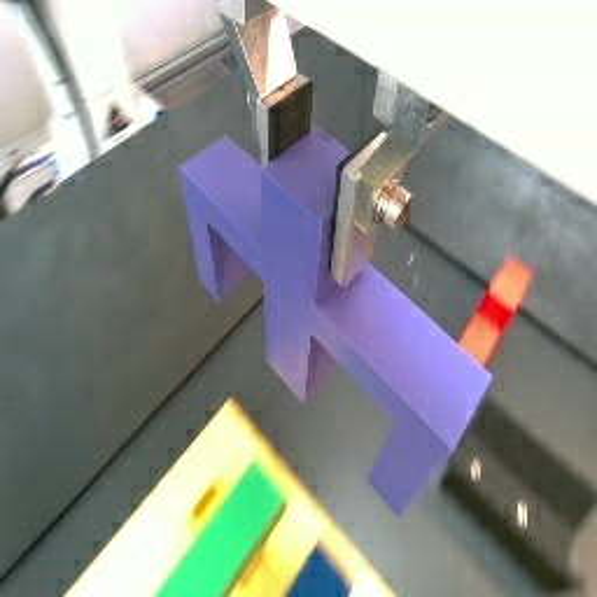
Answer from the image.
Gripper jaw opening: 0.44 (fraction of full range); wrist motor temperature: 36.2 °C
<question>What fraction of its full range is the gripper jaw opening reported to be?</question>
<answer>The gripper jaw opening is reported as 0.44 of its full range.</answer>
<question>Given the red block seen at (495, 311) and the yellow board seen at (176, 500), return the one farther from the camera.</question>
<answer>The red block is the more distant one.</answer>
<question>Could you tell me how far apart the point seen at (525, 504) and the yellow board seen at (176, 500) really are? Answer in centimeters.</question>
<answer>Roughly 35.0 cm in a straight line.</answer>
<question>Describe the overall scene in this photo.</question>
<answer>A metal gripper is holding a purple, three-pronged piece above a dark grey surface with grey walls around it. A yellow board with green and blue parts is at the bottom of the view, and a blurry orange-red object is on the right. A bright, cluttered background shows at the upper left.</answer>
<question>Distance, the red block seen at (495, 311) to the spot at pixel (467, 392)? Answer in centimeters.</question>
<answer>Roughly 29.4 cm.</answer>
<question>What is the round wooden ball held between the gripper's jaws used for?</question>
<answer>The gripper isn't holding a wooden ball; it holds an angular purple piece with three prongs.</answer>
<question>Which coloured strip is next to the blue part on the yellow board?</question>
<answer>A green strip is next to the blue part, with some yellow between them.</answer>
<question>Guess how far the point seen at (525, 504) is from the lens. Answer in centimeters.</question>
<answer>That's 37.3 cm.</answer>
